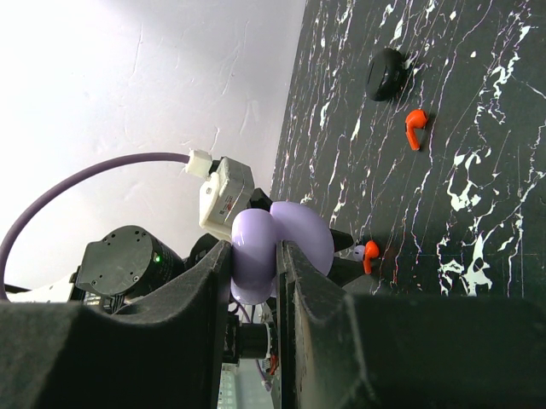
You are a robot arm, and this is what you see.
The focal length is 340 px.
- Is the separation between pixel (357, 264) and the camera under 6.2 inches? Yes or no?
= no
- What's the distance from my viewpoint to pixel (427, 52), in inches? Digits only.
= 11.1
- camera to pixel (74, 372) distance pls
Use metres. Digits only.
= 0.032
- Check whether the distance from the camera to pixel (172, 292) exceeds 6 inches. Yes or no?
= no
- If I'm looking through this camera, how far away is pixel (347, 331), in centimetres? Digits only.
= 4.0
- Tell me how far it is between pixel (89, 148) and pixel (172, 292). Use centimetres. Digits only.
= 76.4
